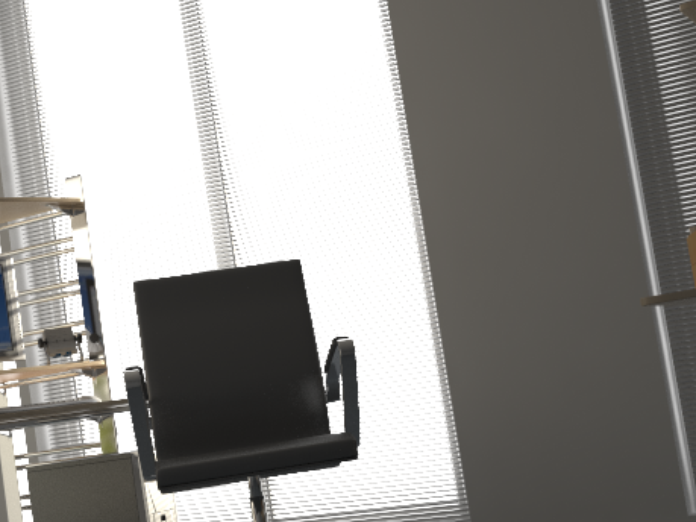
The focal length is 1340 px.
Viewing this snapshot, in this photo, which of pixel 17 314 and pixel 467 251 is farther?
pixel 467 251

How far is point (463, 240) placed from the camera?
5067 mm

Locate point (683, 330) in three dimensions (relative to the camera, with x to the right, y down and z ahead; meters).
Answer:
(1.18, 0.24, 4.77)

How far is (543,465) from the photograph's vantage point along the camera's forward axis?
4.91 metres

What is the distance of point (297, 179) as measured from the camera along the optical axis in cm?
559

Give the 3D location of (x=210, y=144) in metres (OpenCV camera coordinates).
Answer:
(-0.58, -0.49, 5.64)

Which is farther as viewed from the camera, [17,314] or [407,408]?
[407,408]

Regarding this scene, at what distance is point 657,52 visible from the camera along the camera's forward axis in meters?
4.83

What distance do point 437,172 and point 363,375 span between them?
86 centimetres

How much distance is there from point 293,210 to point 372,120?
506 millimetres

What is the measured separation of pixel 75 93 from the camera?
612 centimetres

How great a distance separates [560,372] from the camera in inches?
192

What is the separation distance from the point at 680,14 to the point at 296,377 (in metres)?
2.08

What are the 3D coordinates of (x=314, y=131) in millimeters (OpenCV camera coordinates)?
(-139, -536, 5567)

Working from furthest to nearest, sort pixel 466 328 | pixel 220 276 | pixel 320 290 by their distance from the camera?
pixel 320 290 → pixel 466 328 → pixel 220 276

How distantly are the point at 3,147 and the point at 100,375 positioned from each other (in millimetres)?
1796

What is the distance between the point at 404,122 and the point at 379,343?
89cm

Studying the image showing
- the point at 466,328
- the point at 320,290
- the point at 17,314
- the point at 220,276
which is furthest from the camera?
the point at 320,290

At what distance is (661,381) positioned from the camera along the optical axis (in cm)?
473

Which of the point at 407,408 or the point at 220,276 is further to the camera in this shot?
the point at 407,408

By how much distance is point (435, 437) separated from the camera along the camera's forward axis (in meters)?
5.17

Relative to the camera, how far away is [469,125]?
507 centimetres

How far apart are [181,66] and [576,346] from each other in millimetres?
2183
